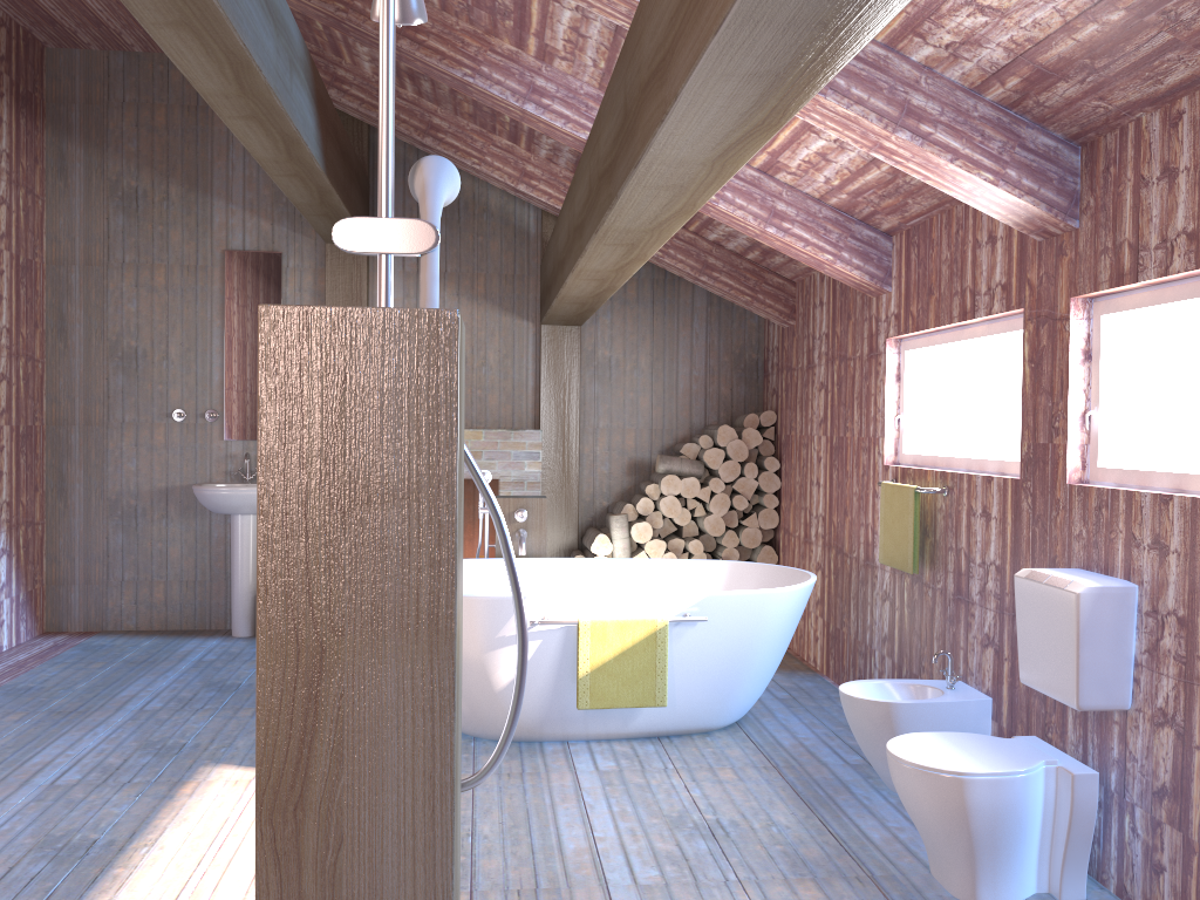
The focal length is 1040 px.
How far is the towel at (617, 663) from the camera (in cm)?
415.7
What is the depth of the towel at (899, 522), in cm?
439.7
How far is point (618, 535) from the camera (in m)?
6.407
